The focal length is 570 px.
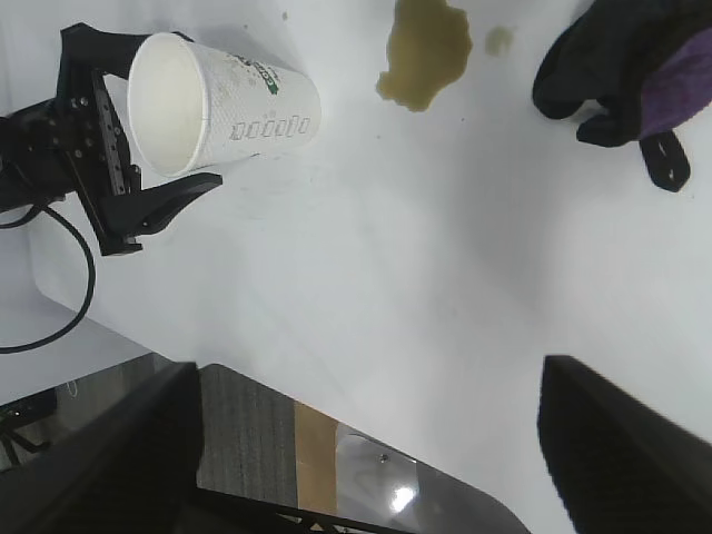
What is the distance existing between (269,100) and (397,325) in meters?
0.182

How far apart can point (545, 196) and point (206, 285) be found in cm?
34.4

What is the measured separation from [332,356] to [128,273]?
308mm

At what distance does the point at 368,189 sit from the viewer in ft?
1.364

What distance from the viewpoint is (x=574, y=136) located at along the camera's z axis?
322 millimetres

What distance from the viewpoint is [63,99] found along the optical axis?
36.7 centimetres

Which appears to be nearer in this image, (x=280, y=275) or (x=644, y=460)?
(x=644, y=460)

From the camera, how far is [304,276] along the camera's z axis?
0.471m

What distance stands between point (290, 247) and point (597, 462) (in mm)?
393

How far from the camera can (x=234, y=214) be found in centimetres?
51.2

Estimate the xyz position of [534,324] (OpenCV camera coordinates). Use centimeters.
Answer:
(10.8, 4.3, 35.5)

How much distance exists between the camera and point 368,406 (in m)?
0.449

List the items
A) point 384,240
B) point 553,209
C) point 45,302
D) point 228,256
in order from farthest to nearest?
point 45,302
point 228,256
point 384,240
point 553,209

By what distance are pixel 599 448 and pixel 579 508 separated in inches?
0.65

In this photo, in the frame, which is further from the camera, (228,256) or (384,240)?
(228,256)

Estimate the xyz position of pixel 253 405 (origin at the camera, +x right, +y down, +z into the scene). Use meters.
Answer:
(-0.338, 0.479, 1.815)

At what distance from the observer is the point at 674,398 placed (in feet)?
1.029

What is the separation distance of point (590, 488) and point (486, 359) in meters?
0.285

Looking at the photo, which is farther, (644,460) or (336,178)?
(336,178)

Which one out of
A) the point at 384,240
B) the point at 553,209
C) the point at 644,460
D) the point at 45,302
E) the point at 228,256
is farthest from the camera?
the point at 45,302

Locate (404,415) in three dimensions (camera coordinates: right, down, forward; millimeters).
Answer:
(33, 121, 429)

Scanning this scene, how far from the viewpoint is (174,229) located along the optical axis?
57.2 centimetres

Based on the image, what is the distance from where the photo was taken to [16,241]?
0.825 meters
